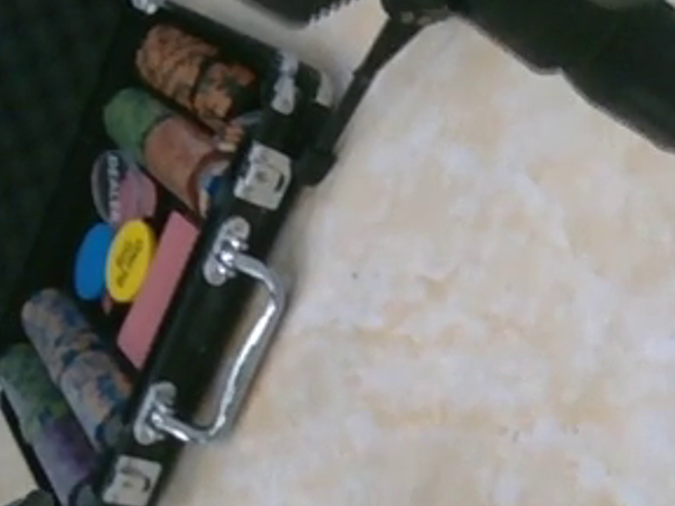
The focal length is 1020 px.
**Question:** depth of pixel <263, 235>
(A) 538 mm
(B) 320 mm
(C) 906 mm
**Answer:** (A) 538 mm

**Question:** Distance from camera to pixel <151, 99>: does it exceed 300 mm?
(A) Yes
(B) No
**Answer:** (A) Yes

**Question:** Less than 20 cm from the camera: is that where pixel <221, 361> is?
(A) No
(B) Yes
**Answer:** (A) No

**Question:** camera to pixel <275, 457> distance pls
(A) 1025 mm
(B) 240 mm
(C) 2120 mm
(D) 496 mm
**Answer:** (D) 496 mm

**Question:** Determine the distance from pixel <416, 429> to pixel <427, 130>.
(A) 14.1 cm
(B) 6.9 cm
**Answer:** (A) 14.1 cm

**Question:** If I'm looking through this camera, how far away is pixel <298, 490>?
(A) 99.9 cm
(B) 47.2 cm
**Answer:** (B) 47.2 cm

